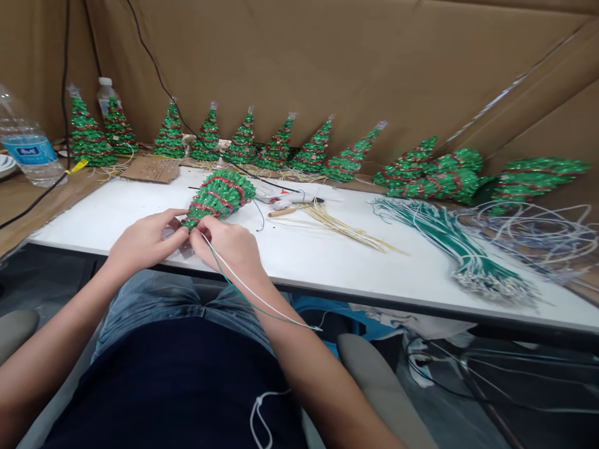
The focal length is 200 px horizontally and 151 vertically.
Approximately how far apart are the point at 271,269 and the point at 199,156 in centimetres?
49.8

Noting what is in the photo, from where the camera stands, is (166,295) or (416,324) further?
(416,324)

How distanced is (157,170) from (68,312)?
415 mm

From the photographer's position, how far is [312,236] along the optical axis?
38.7cm

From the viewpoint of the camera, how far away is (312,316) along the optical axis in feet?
3.178

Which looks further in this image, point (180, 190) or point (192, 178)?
point (192, 178)

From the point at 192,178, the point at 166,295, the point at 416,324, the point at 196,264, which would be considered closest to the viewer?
the point at 196,264

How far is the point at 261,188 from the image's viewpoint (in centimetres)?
44.8

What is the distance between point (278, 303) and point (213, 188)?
0.232 metres

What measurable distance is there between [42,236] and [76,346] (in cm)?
19.2

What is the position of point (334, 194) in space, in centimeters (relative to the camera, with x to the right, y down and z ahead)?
(7.6, -9.9, 57.5)

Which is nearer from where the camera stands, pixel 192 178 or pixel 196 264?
pixel 196 264

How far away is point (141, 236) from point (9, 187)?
0.330 metres

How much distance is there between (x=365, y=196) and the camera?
61.5cm

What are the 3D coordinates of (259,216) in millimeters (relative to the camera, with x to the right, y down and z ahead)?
(-71, -19, 386)

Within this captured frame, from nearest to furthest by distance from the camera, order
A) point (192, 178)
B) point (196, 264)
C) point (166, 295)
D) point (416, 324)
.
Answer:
point (196, 264) → point (166, 295) → point (192, 178) → point (416, 324)

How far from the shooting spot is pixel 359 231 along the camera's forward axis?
43.9 centimetres

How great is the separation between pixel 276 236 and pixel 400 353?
3.302ft

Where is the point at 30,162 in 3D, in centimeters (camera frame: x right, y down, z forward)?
(-41.1, -14.0, 17.0)

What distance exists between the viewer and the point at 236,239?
0.731 feet

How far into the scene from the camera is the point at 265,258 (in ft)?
0.986

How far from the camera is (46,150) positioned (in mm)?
181

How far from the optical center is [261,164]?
0.617 m
